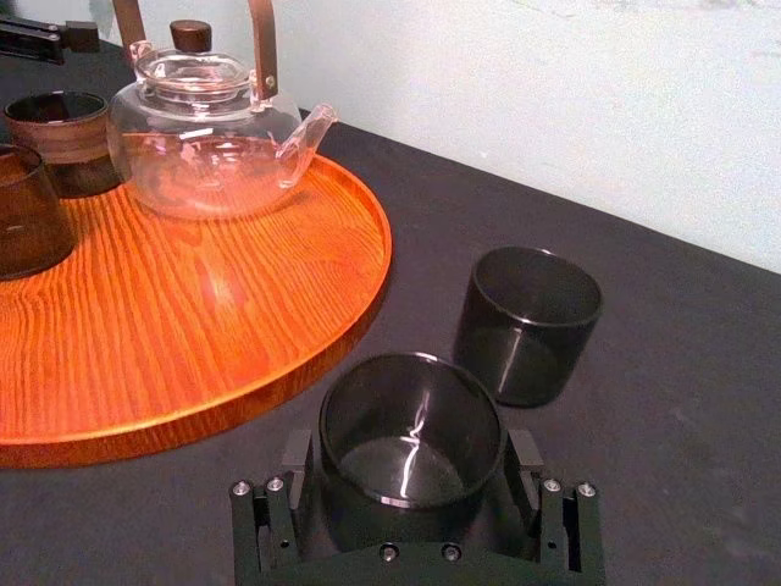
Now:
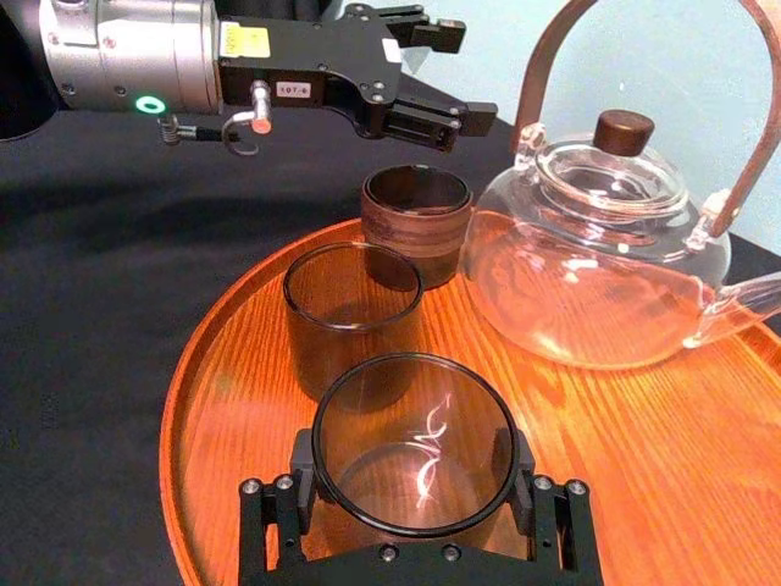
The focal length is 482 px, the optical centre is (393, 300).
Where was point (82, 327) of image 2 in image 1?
out of view
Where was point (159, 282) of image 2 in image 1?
out of view
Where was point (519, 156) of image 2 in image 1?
[133, 68]
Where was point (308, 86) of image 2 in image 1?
out of view
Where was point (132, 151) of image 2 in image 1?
out of view
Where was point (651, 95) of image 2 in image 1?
[287, 31]
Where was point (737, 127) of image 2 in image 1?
[343, 48]
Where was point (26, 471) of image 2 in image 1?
out of view
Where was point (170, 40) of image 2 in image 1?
out of view
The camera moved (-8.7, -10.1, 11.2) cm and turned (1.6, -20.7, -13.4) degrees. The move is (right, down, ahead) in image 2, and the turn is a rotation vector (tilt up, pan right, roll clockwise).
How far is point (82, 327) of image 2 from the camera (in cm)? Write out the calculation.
Match in image 1: out of view, so can't triangulate
Depth ≈ 29.1 cm
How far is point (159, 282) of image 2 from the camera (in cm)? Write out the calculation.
Match in image 1: out of view, so can't triangulate
Depth ≈ 32.7 cm
